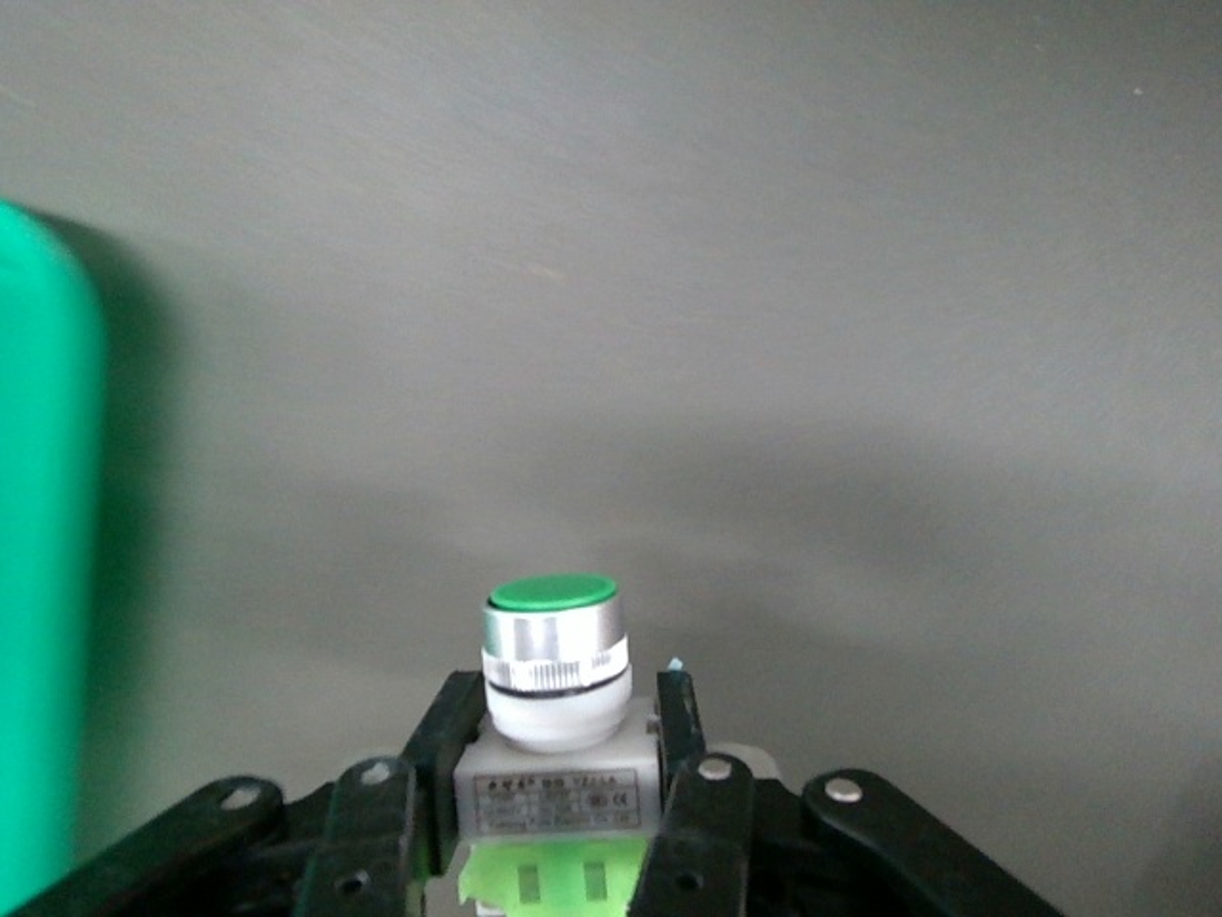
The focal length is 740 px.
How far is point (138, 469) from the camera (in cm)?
23.3
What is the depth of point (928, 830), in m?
0.099
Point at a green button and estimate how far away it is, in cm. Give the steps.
Pixel: (562, 591)
Edges: (493, 592), (615, 592)
Span in pixels = 615 − 493 = 122 px
Physical span ≈ 2.5 cm
Distance from the camera = focal length × physical span ÷ span in pixels = 740 × 2.5 ÷ 122 = 15.2 cm
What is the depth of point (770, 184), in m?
0.208
